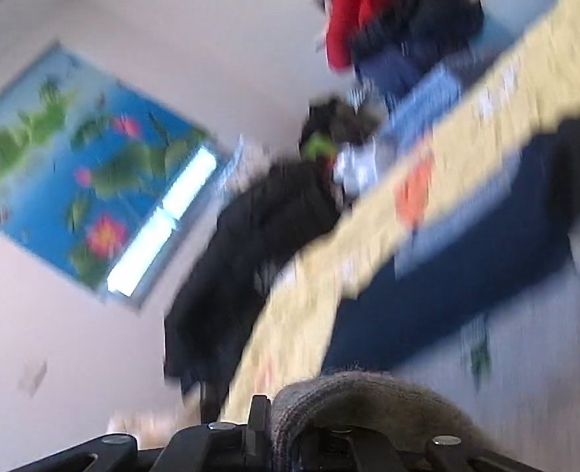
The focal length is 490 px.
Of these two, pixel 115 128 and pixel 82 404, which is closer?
pixel 82 404

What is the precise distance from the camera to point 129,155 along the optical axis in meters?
2.76

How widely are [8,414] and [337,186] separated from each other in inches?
77.96

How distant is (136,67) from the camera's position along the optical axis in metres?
3.01

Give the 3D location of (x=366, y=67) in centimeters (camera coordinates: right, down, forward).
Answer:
(29.9, -66.9, 183.5)

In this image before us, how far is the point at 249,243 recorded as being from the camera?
1.16 m

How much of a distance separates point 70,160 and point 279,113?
1.40 metres

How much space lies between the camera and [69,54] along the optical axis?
287.8 centimetres

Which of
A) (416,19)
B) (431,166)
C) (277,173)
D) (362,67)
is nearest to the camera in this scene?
(431,166)

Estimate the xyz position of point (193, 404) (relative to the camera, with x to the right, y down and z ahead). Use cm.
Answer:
(-21.9, 37.9, 104.5)

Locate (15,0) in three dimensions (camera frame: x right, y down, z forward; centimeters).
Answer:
(-174.1, -158.2, 253.6)

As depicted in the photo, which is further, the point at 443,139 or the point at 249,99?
the point at 249,99

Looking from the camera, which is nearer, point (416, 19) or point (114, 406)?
point (416, 19)

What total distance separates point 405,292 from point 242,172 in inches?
87.20

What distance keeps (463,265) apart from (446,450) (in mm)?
344

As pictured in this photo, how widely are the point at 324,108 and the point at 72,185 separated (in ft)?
5.12

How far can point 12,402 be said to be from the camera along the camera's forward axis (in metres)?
2.03

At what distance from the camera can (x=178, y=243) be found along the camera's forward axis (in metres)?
2.68

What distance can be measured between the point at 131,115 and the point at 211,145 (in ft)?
1.76

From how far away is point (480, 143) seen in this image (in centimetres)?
56.5

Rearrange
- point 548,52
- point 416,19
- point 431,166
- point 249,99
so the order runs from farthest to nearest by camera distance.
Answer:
point 249,99, point 416,19, point 431,166, point 548,52

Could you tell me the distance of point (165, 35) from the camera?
312.7cm

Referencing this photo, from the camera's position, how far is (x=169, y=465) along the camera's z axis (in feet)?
0.25
